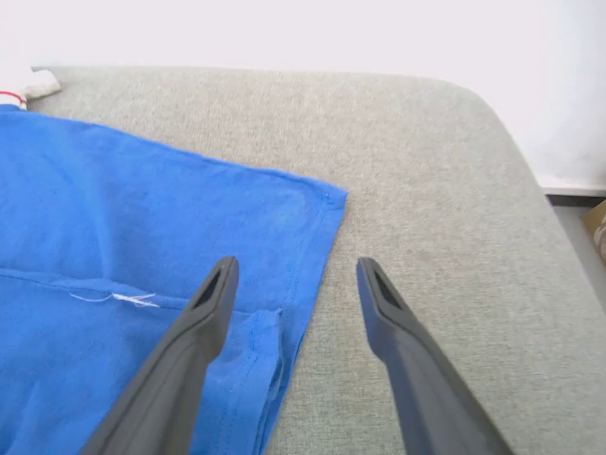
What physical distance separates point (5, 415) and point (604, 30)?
2.329 ft

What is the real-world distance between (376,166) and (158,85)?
23.1 centimetres

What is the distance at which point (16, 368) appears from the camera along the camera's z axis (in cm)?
15.6

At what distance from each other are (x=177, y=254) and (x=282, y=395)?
4.15 inches

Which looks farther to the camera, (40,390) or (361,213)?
(361,213)

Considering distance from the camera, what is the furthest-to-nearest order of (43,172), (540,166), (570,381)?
(540,166) → (43,172) → (570,381)

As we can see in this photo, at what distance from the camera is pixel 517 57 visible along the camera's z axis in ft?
1.44

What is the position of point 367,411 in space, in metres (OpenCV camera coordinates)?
(0.034, 0.098, 0.165)

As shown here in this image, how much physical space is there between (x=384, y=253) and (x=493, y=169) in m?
0.15

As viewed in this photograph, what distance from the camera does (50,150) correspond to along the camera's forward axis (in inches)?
9.29

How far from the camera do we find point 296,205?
22.6 cm

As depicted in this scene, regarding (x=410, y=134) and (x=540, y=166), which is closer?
(x=410, y=134)

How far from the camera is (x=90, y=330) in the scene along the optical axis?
0.17 m

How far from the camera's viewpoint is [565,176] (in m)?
0.64

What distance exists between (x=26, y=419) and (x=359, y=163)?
26.3cm

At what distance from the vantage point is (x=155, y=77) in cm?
31.7

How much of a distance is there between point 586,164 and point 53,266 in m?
0.85

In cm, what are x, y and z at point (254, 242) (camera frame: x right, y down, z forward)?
(-3.2, 1.0, 20.6)

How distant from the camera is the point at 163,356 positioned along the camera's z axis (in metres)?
0.07

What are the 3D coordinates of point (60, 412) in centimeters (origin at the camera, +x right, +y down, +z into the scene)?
(-12.4, 9.4, 15.1)

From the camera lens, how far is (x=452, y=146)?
0.29 m

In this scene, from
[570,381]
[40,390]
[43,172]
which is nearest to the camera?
[40,390]

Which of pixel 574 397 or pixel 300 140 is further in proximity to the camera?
pixel 300 140
